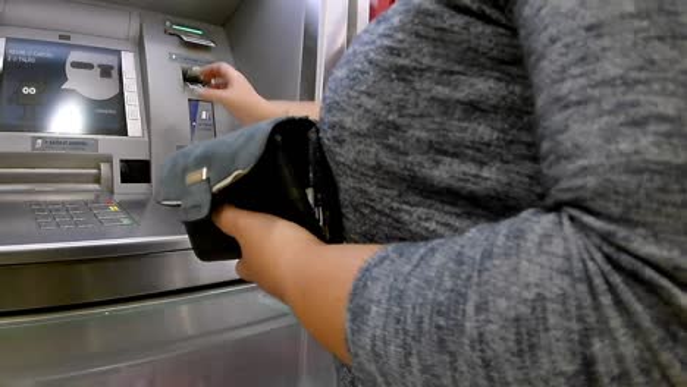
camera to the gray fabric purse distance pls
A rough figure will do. 704mm
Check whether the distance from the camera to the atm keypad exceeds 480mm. Yes
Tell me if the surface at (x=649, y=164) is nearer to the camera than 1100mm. Yes
